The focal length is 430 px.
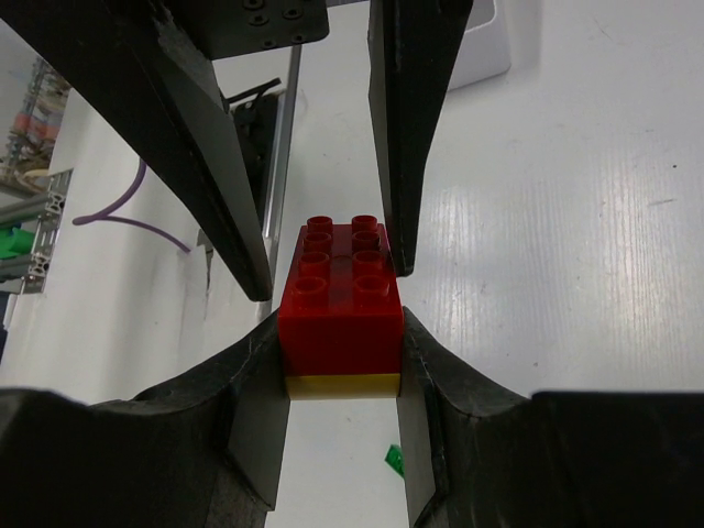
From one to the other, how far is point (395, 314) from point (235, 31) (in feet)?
0.304

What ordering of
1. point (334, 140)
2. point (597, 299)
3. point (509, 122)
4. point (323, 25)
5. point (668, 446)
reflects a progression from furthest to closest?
point (334, 140)
point (509, 122)
point (597, 299)
point (323, 25)
point (668, 446)

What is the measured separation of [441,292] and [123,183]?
0.589 metres

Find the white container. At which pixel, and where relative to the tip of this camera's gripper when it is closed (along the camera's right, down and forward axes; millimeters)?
(484,44), offset (118, -217, 242)

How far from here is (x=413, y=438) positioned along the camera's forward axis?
88 mm

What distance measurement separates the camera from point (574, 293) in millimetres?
346

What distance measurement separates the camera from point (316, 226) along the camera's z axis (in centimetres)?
15.0

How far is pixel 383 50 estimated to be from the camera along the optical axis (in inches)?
3.50

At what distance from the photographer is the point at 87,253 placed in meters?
0.719

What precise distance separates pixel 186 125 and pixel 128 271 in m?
0.645

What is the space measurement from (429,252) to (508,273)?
7.8 cm

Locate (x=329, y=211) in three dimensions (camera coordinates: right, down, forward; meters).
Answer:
(-0.036, -0.057, 0.491)

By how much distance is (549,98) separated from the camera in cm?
40.0

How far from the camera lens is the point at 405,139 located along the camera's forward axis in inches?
3.99

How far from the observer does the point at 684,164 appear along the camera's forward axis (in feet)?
1.093

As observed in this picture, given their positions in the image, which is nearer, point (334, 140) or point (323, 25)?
point (323, 25)

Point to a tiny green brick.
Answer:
(393, 457)

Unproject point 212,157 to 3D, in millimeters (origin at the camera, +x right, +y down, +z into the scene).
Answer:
(-36, -25, 105)

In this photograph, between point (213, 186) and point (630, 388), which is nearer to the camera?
point (213, 186)
